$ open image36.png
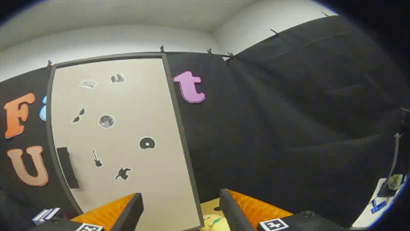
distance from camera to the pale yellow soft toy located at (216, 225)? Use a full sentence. Along the camera's viewing axis, the pale yellow soft toy located at (216, 225) is 51.7 cm out.
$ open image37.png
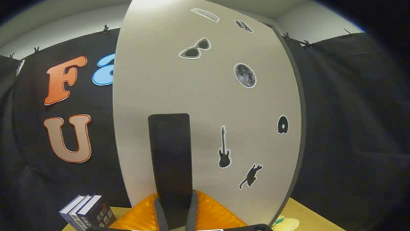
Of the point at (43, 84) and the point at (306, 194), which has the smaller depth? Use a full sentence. Looking at the point at (43, 84) and the point at (306, 194), what sits nearer the lens is the point at (43, 84).
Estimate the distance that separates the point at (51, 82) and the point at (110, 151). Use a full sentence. The direct distance between the point at (51, 82) and the point at (110, 151) works out to 59.4 cm.
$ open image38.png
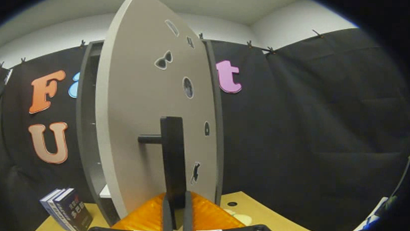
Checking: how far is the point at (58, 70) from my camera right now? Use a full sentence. The z-distance from the camera to the point at (58, 70) is 63.7 cm.
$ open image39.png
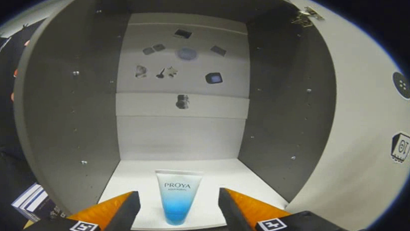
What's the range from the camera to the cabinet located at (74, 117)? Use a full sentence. The camera is separated from the cabinet located at (74, 117) by 18.7 cm.
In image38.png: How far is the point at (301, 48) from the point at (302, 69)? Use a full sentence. The distance of the point at (301, 48) from the point at (302, 69) is about 20.5 cm.
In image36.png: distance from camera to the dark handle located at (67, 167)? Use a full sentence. The camera is separated from the dark handle located at (67, 167) by 29.1 cm.
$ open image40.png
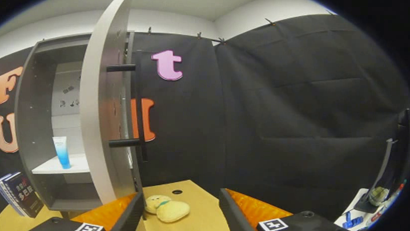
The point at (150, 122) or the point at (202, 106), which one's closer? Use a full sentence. Comparing the point at (202, 106) with the point at (150, 122), the nearer to the camera is the point at (150, 122).
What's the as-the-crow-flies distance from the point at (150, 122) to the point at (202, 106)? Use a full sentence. The actual distance between the point at (150, 122) and the point at (202, 106) is close to 40.7 cm.
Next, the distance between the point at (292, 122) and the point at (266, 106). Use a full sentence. Taking depth into account, the point at (292, 122) and the point at (266, 106) are 20.9 cm apart.
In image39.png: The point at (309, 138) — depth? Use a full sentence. Seen from the camera, the point at (309, 138) lies at a depth of 26.6 cm.
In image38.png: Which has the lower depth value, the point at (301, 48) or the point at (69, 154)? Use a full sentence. In the depth comparison of the point at (301, 48) and the point at (69, 154), the closer one is the point at (69, 154).
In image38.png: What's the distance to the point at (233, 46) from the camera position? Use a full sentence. The point at (233, 46) has a depth from the camera of 114.1 cm.
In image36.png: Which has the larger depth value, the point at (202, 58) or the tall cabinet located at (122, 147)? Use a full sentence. Ranking the point at (202, 58) and the tall cabinet located at (122, 147) by depth, the farther comes out as the point at (202, 58).
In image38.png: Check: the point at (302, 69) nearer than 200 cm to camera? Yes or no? yes
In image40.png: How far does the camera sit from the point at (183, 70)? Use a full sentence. The picture puts the point at (183, 70) at a depth of 115.4 cm.
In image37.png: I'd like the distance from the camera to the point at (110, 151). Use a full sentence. The distance from the camera to the point at (110, 151) is 62.9 cm.
